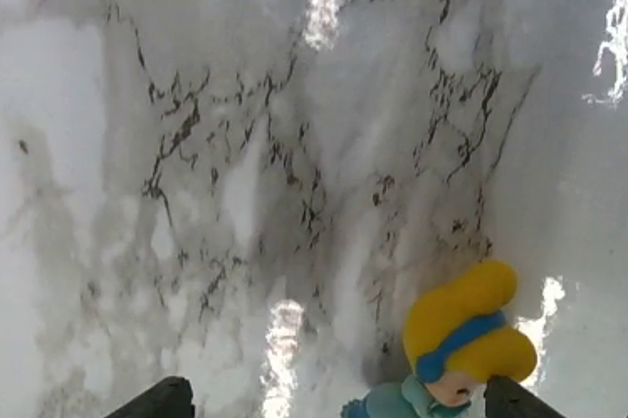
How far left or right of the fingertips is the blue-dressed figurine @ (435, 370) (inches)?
0.9 in to the right
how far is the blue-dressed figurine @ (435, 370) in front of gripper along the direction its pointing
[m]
0.008 m
